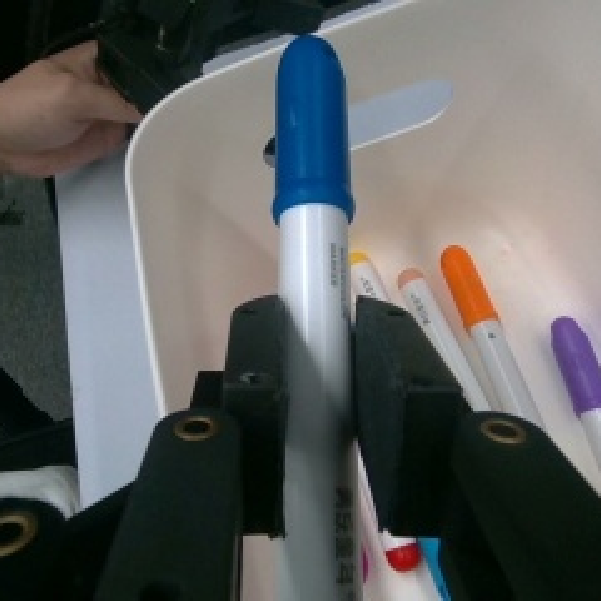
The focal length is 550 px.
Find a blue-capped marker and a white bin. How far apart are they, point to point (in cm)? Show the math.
Blue-capped marker: pixel (311, 103), depth ≈ 11.8 cm
White bin: pixel (599, 164), depth ≈ 21.8 cm
Difference in the image plane ≈ 12.6 cm
Depth difference = 21.8 - 11.8 = 10.0 cm
Straight-line distance = √(difference in the image plane² + depth difference²) = √(12.6² + 10.0²) = 16.1 cm
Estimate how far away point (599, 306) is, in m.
0.251
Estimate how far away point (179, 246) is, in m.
0.201
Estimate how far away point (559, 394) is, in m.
0.251
